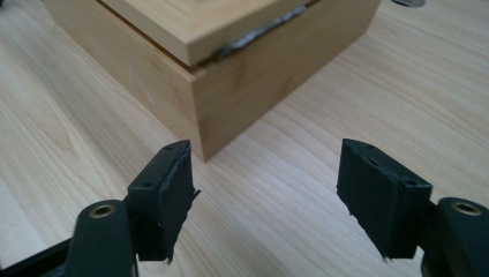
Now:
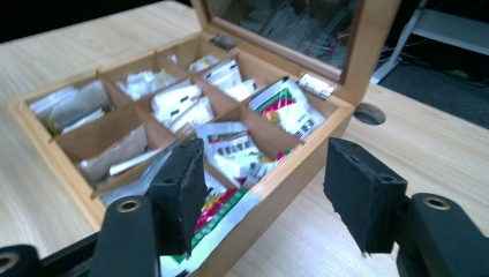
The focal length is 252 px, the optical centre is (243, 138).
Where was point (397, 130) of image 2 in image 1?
[439, 13]
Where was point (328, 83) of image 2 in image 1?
out of view
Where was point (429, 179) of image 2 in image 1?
[474, 54]
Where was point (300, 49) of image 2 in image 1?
out of view
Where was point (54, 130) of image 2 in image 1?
out of view
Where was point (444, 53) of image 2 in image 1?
out of view
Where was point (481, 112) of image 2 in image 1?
out of view
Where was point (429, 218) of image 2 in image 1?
on the gripper
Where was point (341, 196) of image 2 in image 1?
on the gripper
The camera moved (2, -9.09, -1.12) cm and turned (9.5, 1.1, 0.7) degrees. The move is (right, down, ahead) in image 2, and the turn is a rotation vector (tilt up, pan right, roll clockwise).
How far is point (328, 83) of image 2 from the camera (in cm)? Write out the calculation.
Match in image 1: out of view, so can't triangulate
Depth ≈ 25.6 cm
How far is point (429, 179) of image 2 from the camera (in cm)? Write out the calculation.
Match in image 1: (474, 54)
Lens distortion: small
Without the rotation = (474, 54) rotated by (-9.5, -1.1, -0.7) degrees = (456, 97)
Disparity in y = 97 − 179 = -82 px
Pixels from centre = 97 − 138 = -41 px
Depth = (focal length × move down − pixels from centre × move ahead) ÷ disparity = (252 × (-9.09) − (-41) × (-1.12)) ÷ (-82) = (-2290.68 − 45.92) ÷ (-82) = -2336.6 ÷ (-82) = 28.5 cm
